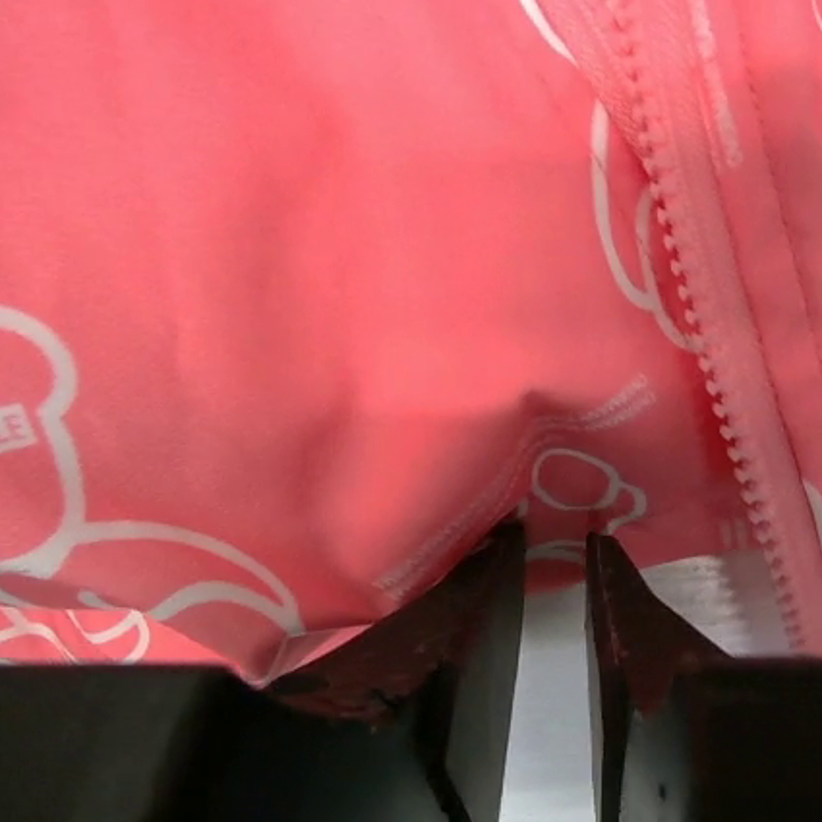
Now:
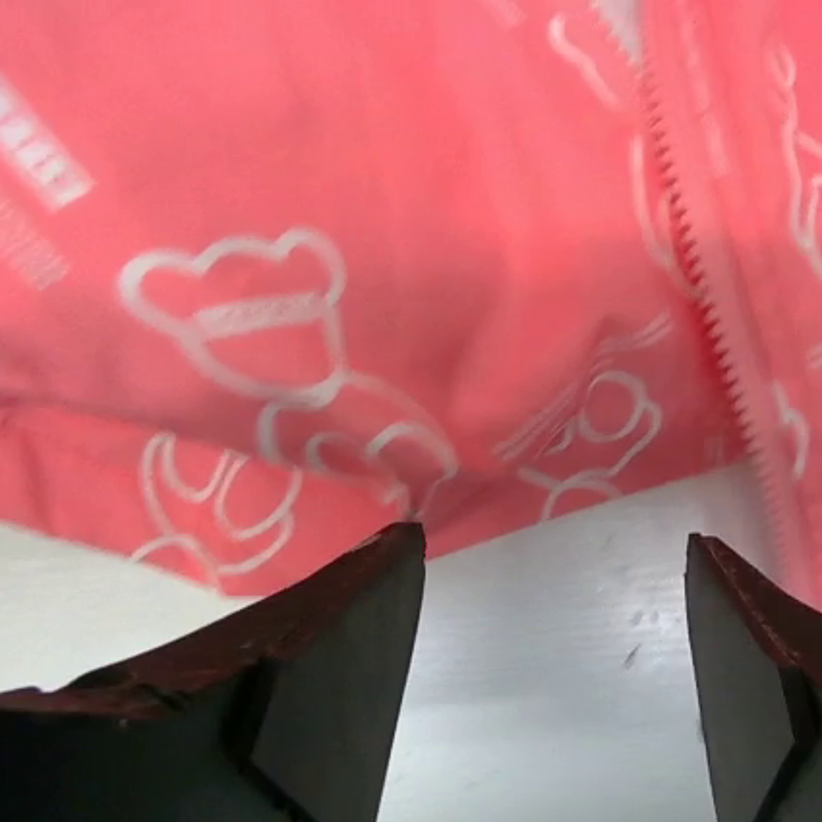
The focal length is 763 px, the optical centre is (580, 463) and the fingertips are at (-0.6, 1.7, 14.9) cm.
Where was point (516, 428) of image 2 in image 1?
[406, 554]
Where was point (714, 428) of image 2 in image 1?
[731, 511]
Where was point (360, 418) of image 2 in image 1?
[124, 587]
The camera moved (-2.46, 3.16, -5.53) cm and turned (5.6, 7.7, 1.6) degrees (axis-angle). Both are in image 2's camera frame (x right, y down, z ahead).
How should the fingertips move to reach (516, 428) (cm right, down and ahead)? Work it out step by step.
Match in image 1: (406, 554)
Lens distortion: small
Corrected for the turn = (406, 554) rotated by (-5.6, -7.7, -1.6) degrees = (294, 643)
Shift in x = 294 - 516 = -222 px
Pixels from centre = 294 - 580 = -286 px
Depth = (focal length * move right - pixels from centre * move ahead) / shift = (763 * (-2.46) - (-286) * (-5.53)) / (-222) = (-1876.98 - 1581.58) / (-222) = -3458.56 / (-222) = 15.6 cm
Right of the camera = (x - centre x) * depth / focal length = (516 - 580) * 15.6 / 763 = -1.3 cm
Down from the camera = (y - centre y) * depth / focal length = (428 - 463) * 15.6 / 763 = -0.7 cm
From the fingertips = (right, down, depth) - fingertips = (-1.3, -0.7, 15.6) - (-0.6, 1.7, 14.9) = (-0.7, -2.4, 0.7) cm
Would closing now pinch that exact spot? no
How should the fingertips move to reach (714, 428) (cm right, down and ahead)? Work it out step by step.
Match in image 1: (731, 511)
Lens distortion: small
Corrected for the turn = (731, 511) rotated by (-5.6, -7.7, -1.6) degrees = (630, 582)
Shift in y = 582 - 428 = 154 px
Pixels from centre = 582 - 463 = 119 px
Depth = (focal length * move down - pixels from centre * move ahead) / shift = (763 * 3.16 - 119 * (-5.53)) / 154 = (2411.08 - (-658.07)) / 154 = 3069.15 / 154 = 19.9 cm
Right of the camera = (x - centre x) * depth / focal length = (714 - 580) * 19.9 / 763 = 3.5 cm
Down from the camera = (y - centre y) * depth / focal length = (428 - 463) * 19.9 / 763 = -0.9 cm
From the fingertips = (right, down, depth) - fingertips = (3.5, -0.9, 19.9) - (-0.6, 1.7, 14.9) = (4.1, -2.6, 5.0) cm
Would closing now pinch that exact spot? no
